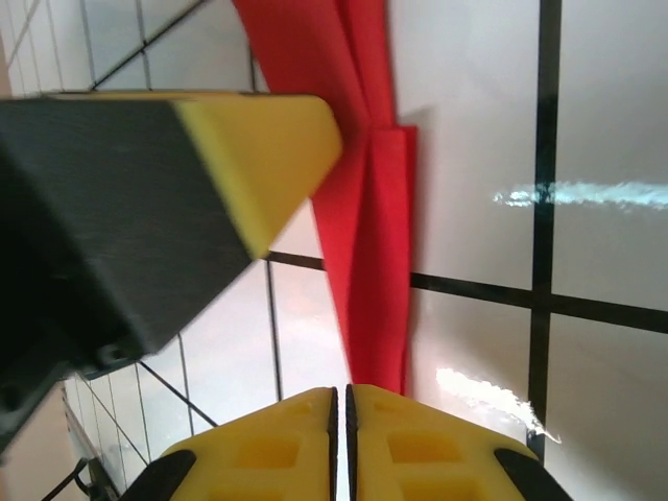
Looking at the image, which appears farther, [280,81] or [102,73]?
[102,73]

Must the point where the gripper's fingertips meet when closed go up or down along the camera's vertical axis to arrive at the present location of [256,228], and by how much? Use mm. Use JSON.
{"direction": "up", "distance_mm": 40}

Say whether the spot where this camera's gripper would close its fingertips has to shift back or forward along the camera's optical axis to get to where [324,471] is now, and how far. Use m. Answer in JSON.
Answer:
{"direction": "back", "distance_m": 0.035}

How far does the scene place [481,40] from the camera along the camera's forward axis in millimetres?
85

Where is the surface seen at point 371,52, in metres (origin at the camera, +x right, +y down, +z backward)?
(0.009, -0.051, -0.103)

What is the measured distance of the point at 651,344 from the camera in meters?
0.072

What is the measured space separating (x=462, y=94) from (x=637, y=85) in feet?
0.106

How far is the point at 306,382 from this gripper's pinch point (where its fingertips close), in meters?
0.062

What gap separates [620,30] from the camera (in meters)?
0.068

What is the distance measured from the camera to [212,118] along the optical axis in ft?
0.256

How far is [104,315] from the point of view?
9.6 cm

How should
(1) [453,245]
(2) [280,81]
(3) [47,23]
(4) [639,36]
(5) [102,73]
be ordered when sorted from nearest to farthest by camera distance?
(4) [639,36]
(1) [453,245]
(2) [280,81]
(5) [102,73]
(3) [47,23]

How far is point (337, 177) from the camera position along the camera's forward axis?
0.384 ft

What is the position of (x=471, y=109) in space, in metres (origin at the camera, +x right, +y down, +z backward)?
(0.030, -0.032, -0.089)

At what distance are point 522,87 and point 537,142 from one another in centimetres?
1.1

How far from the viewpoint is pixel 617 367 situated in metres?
0.077

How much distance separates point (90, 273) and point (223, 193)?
33 mm

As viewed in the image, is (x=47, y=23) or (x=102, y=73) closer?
(x=102, y=73)

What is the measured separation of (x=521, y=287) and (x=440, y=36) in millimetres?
58

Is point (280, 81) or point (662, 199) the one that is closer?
point (662, 199)

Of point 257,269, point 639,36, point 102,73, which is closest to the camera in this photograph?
point 639,36

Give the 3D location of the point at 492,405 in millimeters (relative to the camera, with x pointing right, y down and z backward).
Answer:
(38, 36, -97)

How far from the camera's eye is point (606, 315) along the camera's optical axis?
0.076 metres

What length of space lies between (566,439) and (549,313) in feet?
0.089

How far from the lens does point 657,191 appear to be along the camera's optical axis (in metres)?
0.068

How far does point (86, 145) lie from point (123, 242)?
1.9cm

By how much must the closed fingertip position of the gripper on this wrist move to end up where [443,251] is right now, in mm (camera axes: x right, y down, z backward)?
(25, -35, -8)
